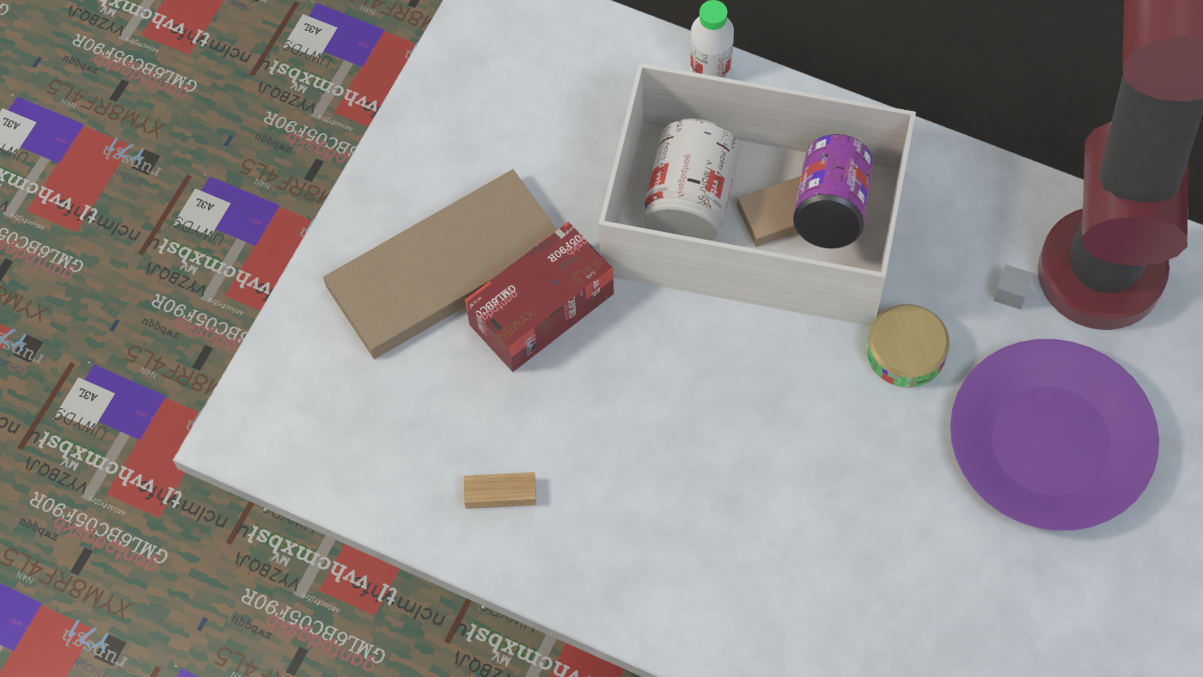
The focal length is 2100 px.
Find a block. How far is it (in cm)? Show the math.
Position in the image: (499, 490)
Endpoints: (464, 492), (535, 488)
Span in pixels = √((535 − 464)² + (492 − 488)²) = 71 px
Real span ≈ 7.4 cm
Depth = focal length × real span / span in pixels = 2100 × 7.4 / 71 = 218.9 cm
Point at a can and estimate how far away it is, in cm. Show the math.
Position in the image: (907, 345)
Endpoints: (897, 385), (917, 305)
Span in pixels = √((917 − 897)² + (385 − 305)²) = 82 px
Real span ≈ 8.9 cm
Depth = focal length × real span / span in pixels = 2100 × 8.9 / 82 = 227.9 cm
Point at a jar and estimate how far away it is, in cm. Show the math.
Position in the image: (692, 179)
Endpoints: (679, 234), (704, 120)
Span in pixels = √((704 − 679)² + (234 − 120)²) = 117 px
Real span ≈ 12.5 cm
Depth = focal length × real span / span in pixels = 2100 × 12.5 / 117 = 224.4 cm
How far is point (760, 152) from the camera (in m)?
2.347
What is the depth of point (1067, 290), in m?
2.232
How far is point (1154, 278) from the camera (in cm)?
223.6
